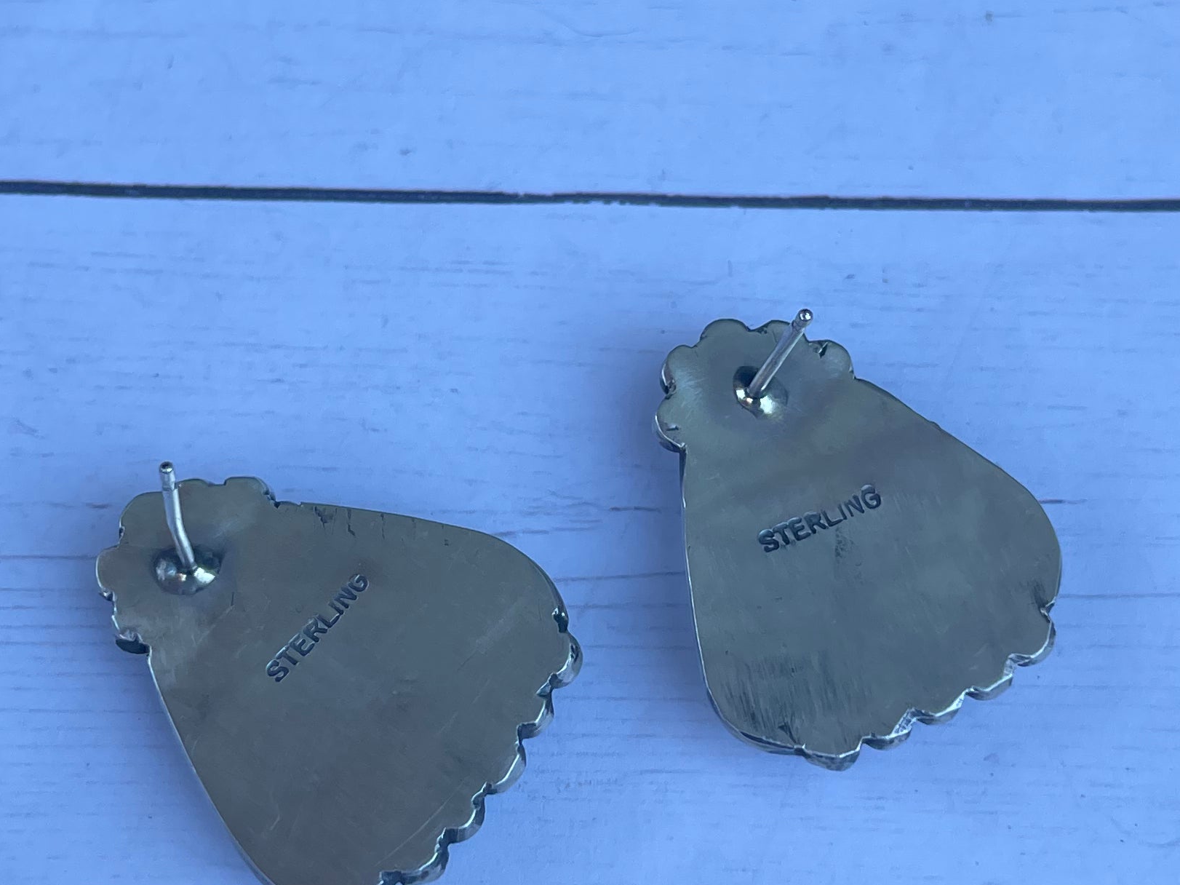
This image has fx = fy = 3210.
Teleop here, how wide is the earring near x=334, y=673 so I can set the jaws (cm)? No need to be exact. 2 cm.
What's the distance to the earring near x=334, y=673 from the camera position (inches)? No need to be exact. 7 in.
